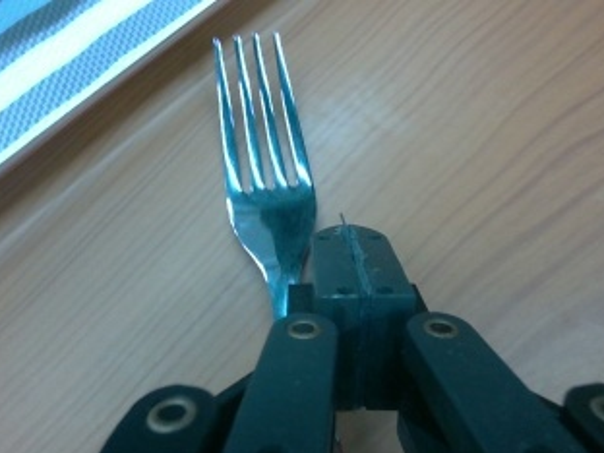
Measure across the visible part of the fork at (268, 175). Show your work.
Real size: about 2.4 cm
Endpoints: (224, 180), (309, 172)
Size in pixels = sqrt((309 - 224)^2 + (180 - 172)^2) = 85 px
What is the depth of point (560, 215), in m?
0.124
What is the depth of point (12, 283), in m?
0.111
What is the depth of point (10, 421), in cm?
10.2
